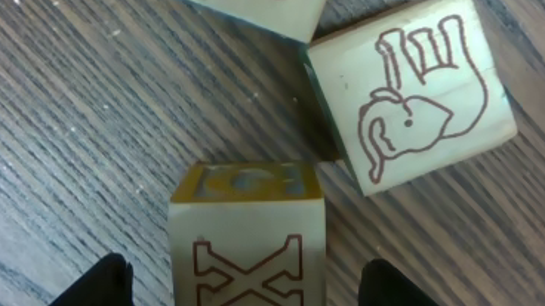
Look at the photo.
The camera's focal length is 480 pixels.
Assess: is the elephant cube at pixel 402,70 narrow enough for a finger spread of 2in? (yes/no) Yes.
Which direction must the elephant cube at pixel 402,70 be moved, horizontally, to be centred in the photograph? Left.
